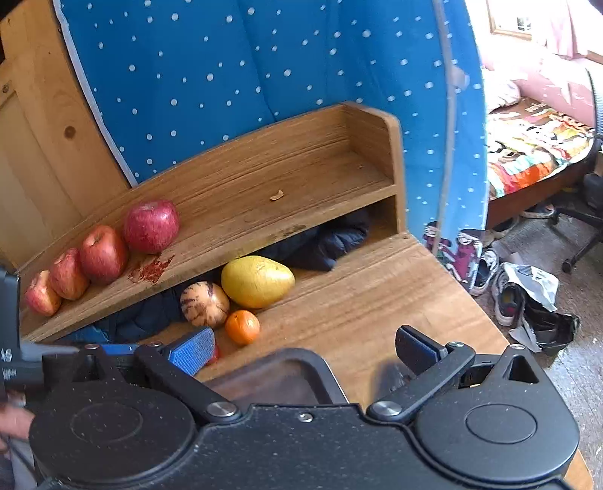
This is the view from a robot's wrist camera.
### The spot at pixel (498,277) or the orange mandarin at (242,327), which one's closer?
The orange mandarin at (242,327)

### please estimate depth for the yellow fruit at (256,281)
26.5 cm

### The dotted blue panel at (245,75) from the striped melon-like fruit at (204,303), distance?
25.2 cm

### What is the distance between the wooden shelf at (302,177) and the orange mandarin at (242,327), measured point to point?
18.6 cm

### Give the depth of the wooden shelf at (302,177) relative to the camera.
32.9 cm

### Estimate the distance between the camera and the dark blue jacket at (324,241).
30.1 cm

